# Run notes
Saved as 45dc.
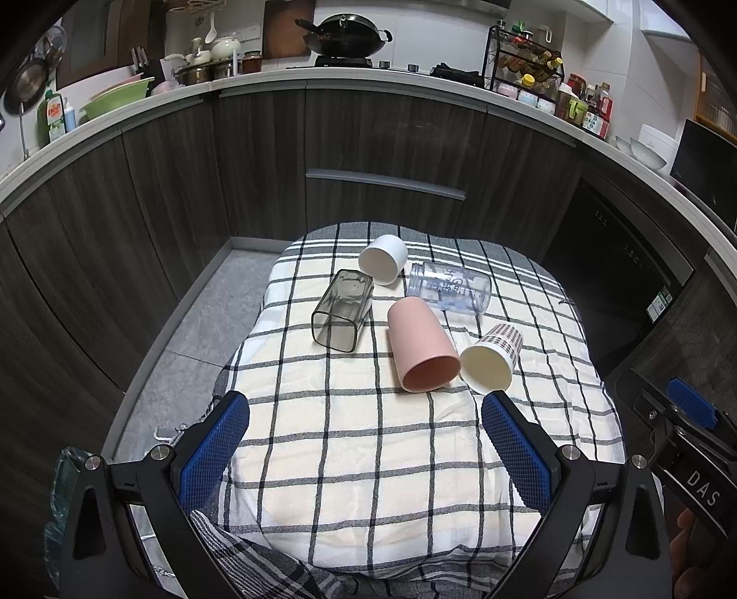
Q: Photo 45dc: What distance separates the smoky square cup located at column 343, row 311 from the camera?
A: approx. 13.0 inches
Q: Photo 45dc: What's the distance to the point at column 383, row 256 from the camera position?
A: approx. 16.7 inches
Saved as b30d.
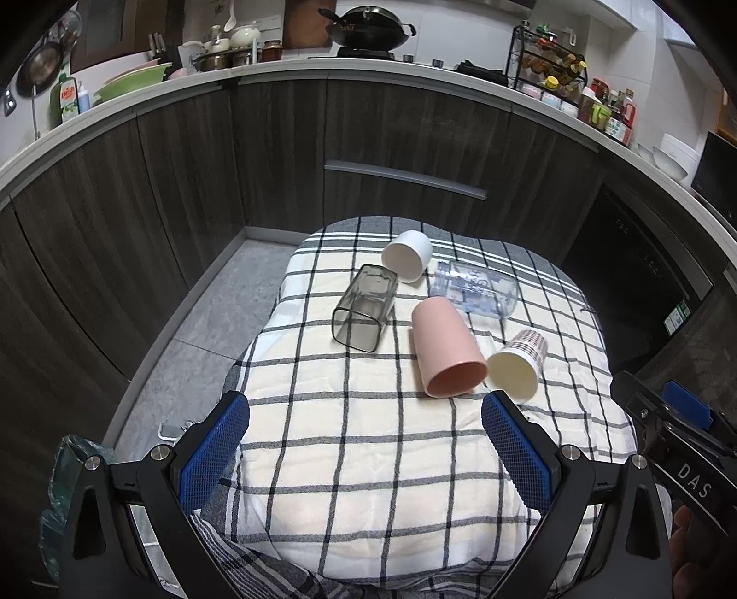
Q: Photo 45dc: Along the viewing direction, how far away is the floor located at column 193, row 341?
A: approx. 36.0 inches
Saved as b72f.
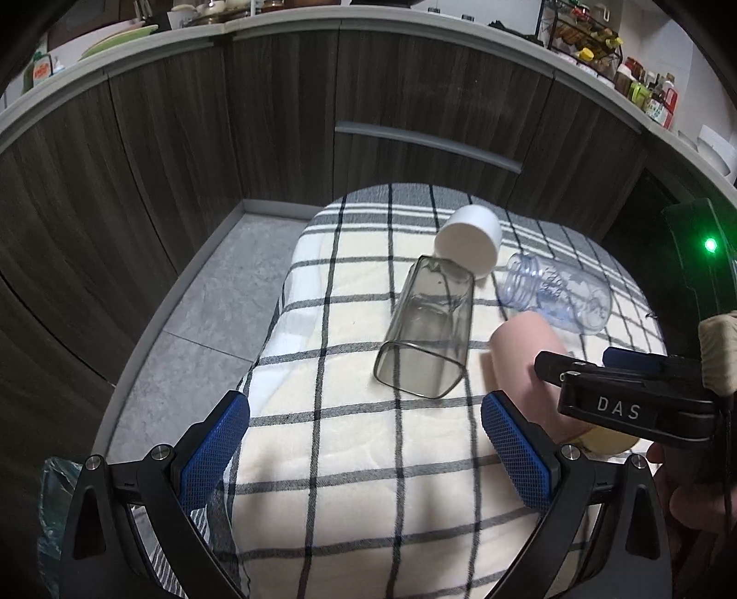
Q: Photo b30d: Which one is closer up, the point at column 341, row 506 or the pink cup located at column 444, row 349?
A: the point at column 341, row 506
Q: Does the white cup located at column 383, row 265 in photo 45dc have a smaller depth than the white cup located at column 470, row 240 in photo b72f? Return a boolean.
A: false
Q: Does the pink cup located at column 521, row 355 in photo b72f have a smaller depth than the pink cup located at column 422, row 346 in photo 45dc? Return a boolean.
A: true
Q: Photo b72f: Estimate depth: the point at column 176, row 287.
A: approx. 30.4 inches
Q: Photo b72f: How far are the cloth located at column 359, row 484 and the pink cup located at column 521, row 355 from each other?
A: approx. 5.9 inches
